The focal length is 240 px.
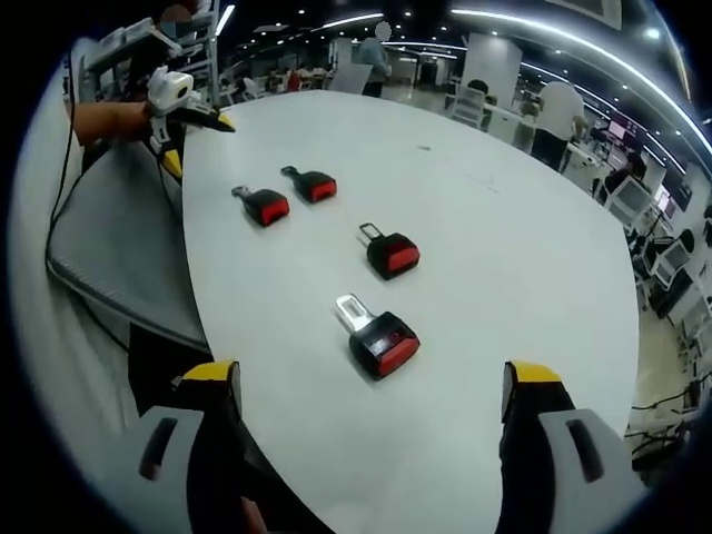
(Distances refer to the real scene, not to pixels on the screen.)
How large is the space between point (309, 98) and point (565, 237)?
4.780ft

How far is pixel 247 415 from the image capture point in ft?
0.542

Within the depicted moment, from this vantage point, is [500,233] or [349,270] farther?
[500,233]

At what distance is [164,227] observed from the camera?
12.44 inches

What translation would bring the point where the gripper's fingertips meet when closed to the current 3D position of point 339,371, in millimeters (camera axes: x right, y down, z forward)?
(-26, 37, 85)

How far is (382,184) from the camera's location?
47.1cm

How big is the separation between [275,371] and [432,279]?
0.218 m

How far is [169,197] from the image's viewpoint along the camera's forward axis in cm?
37.9

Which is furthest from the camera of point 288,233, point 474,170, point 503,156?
point 503,156

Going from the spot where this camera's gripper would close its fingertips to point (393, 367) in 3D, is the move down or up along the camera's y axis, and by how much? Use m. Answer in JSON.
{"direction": "down", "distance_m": 0.030}

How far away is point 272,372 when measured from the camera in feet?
0.655

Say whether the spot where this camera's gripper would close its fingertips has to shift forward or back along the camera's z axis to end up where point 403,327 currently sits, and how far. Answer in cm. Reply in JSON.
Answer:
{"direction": "forward", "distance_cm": 9.1}

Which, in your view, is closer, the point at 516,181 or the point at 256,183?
the point at 256,183

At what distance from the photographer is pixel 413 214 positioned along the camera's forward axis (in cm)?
40.2

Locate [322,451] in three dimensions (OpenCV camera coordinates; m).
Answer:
(-0.034, 0.157, 0.155)

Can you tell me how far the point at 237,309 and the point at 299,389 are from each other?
117mm

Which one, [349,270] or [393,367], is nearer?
[393,367]

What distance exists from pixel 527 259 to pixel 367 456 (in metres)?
0.402

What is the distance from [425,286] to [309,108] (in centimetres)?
108.2

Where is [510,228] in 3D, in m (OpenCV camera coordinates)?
(0.308, -0.081, 0.422)

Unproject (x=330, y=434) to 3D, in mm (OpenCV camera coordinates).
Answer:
(-27, 145, 167)

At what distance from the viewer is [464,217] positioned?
1.373 ft

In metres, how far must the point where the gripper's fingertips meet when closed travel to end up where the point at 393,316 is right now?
0.104

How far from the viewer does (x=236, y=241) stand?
31.6 centimetres

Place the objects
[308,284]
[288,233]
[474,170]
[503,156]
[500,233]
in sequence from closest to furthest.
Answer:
[308,284] < [288,233] < [500,233] < [474,170] < [503,156]

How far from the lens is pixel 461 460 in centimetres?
15.2

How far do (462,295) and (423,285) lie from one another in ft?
0.180
